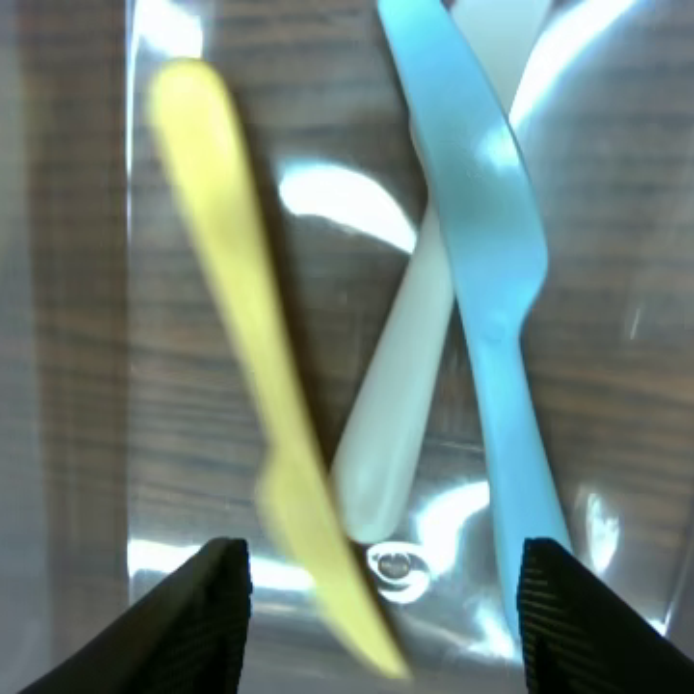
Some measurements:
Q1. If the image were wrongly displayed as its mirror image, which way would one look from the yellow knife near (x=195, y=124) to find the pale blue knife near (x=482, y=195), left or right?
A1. Left.

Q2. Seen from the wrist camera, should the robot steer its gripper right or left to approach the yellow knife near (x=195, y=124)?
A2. Left.

